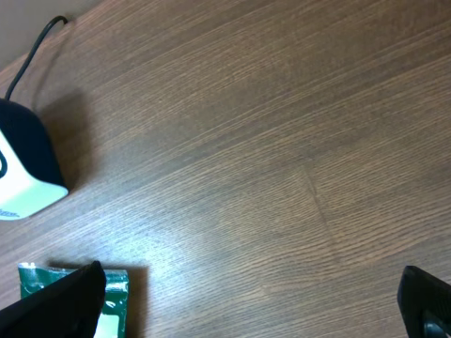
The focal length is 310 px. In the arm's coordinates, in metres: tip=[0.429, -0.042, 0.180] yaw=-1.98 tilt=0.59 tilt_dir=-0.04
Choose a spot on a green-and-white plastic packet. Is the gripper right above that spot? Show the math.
Green-and-white plastic packet: at (38, 276)
Spot straight below the gripper: (300, 231)
Gap right in the picture ≈ -0.280 m
Gap up in the picture ≈ -0.056 m
Picture right, in the arm's axes = (cos(yaw), sin(yaw)) = (cos(-1.98), sin(-1.98)) = (-0.398, -0.917)
Picture up, in the arm's axes = (-sin(yaw), cos(yaw)) = (0.917, -0.398)
Move = gap right × picture right + gap up × picture up = -0.280 × (-0.398, -0.917) + (-0.056) × (0.917, -0.398) = (0.060, 0.279) m
New position = tip + move = (0.429, -0.042) + (0.060, 0.279) = (0.489, 0.237) m
Length of the move = √(0.060² + 0.279²) = 0.285 m
Lined up (within 0.02 m)? 0.285 ≥ 0.02, so no
